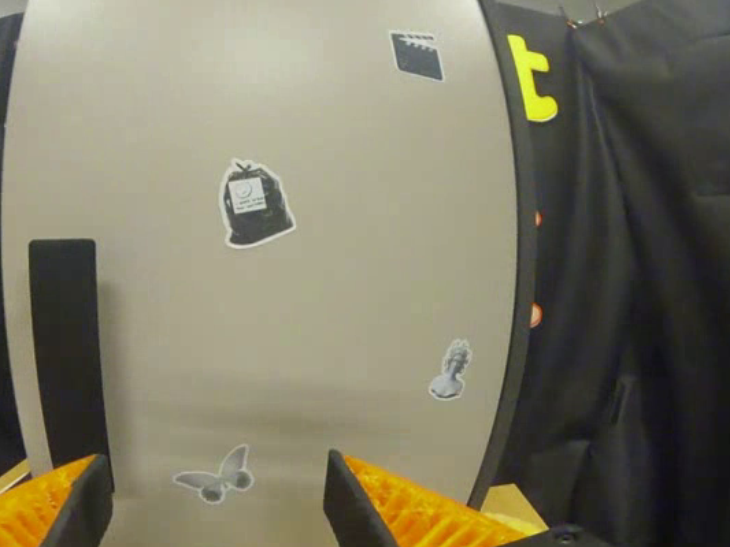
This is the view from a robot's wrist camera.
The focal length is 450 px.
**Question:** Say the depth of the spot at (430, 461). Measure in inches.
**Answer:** 13.7 inches

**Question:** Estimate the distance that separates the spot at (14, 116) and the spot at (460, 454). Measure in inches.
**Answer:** 18.5 inches

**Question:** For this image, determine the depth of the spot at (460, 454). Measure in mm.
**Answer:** 361 millimeters

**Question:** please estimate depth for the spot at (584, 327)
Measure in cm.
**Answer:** 98.0 centimeters

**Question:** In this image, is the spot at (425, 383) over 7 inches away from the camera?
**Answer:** yes

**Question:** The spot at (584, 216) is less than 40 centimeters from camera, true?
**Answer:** no

